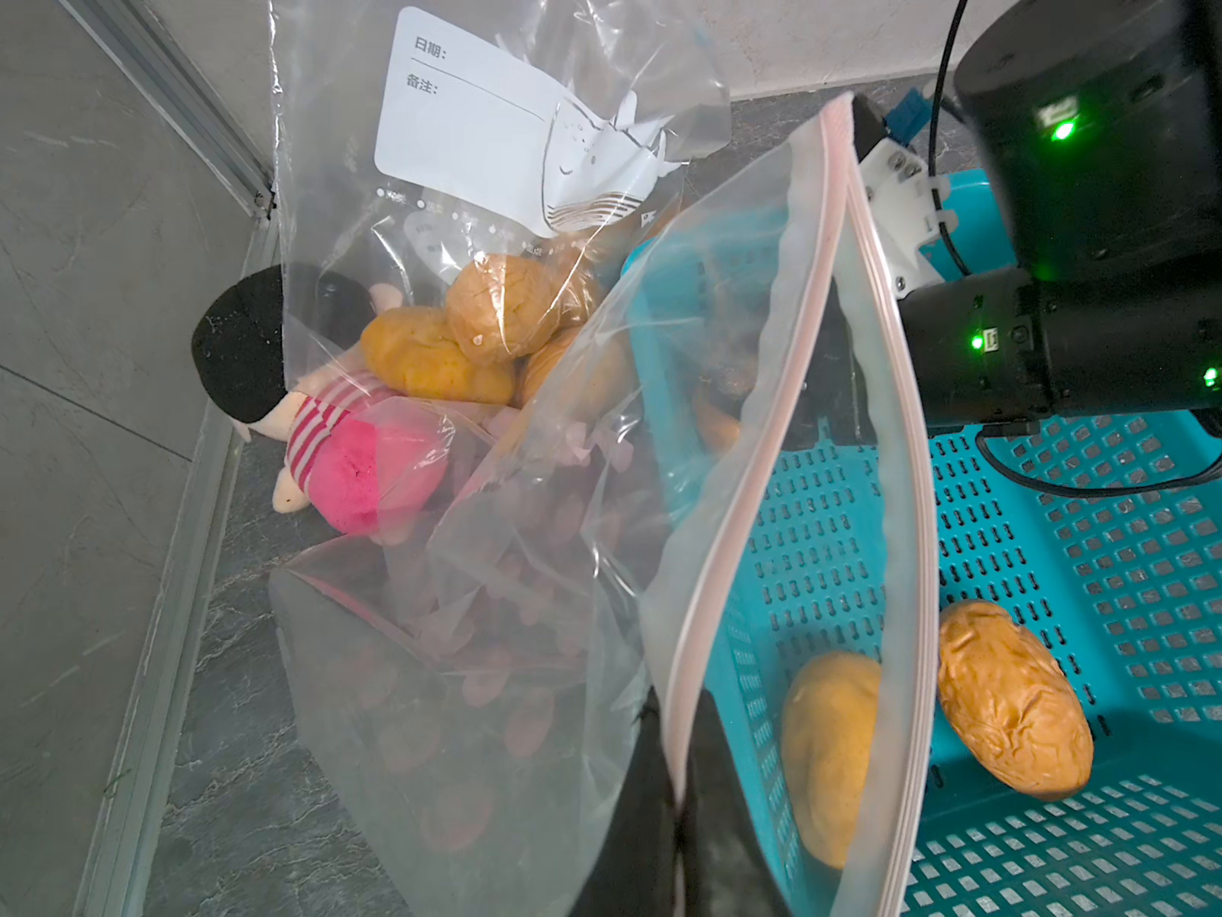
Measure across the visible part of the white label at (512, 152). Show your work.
Real span ≈ 7.3 cm
Edges: (489, 210), (544, 73)
Apparent span = √((544 − 489)² + (210 − 73)²) = 148 px
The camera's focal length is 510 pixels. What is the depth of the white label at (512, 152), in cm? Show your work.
Distance from the camera = focal length × real span ÷ apparent span = 510 × 7.3 ÷ 148 = 25.2 cm
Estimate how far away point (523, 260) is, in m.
0.277
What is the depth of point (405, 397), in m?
0.310
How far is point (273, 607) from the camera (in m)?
0.325
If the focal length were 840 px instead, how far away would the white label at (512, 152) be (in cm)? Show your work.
Distance from the camera = focal length × real span ÷ apparent span = 840 × 7.3 ÷ 148 = 41.4 cm
